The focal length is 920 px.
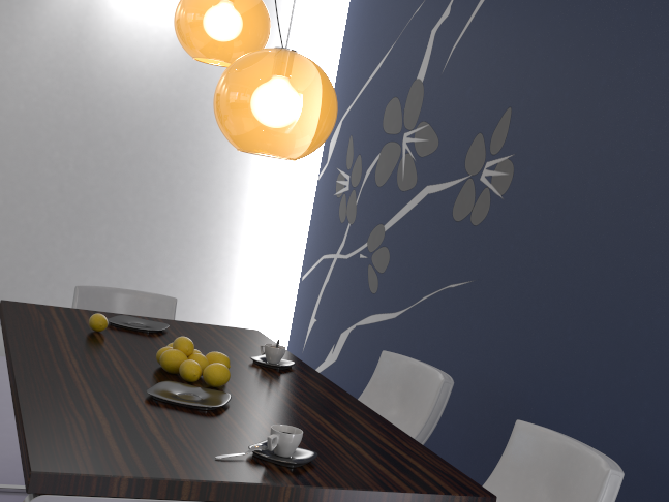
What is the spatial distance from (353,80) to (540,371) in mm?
2940

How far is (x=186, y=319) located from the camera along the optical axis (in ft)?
21.6

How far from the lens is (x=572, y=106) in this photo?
3856mm

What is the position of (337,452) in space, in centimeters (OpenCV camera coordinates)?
(1, 53, 245)

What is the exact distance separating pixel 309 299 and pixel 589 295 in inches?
116

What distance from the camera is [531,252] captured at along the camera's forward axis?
3988 mm

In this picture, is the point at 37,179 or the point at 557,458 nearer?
the point at 557,458

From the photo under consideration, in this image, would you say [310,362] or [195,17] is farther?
[310,362]

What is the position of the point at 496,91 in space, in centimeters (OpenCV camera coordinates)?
(79, -78, 443)

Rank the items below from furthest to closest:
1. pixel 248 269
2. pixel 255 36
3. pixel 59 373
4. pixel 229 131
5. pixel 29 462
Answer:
pixel 248 269 > pixel 255 36 > pixel 59 373 > pixel 229 131 > pixel 29 462

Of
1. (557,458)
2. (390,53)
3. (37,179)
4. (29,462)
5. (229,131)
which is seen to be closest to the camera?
(29,462)

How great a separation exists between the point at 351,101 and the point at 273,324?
70.5 inches

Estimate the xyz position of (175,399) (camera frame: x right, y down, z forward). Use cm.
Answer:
(-45, 42, 264)

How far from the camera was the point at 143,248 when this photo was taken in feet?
21.0

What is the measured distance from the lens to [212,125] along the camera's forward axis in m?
6.47

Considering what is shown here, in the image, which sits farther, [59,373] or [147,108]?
[147,108]

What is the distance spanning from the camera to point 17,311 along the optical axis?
141 inches

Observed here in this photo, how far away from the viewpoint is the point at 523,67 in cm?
424

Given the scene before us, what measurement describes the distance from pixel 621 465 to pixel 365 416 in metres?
1.04

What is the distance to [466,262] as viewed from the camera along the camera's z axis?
4474 mm

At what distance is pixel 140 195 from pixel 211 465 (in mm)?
4416

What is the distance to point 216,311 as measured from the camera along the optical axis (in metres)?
6.65

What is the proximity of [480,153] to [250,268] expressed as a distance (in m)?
2.65
